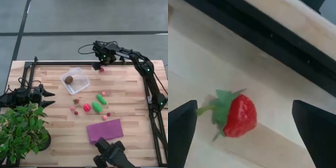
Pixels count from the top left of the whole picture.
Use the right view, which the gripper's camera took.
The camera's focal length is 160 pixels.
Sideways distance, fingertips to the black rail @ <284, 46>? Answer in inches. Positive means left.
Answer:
-1.1
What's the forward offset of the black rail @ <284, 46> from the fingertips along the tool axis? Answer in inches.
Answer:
1.2
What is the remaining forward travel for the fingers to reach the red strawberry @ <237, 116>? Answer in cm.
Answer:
2.2
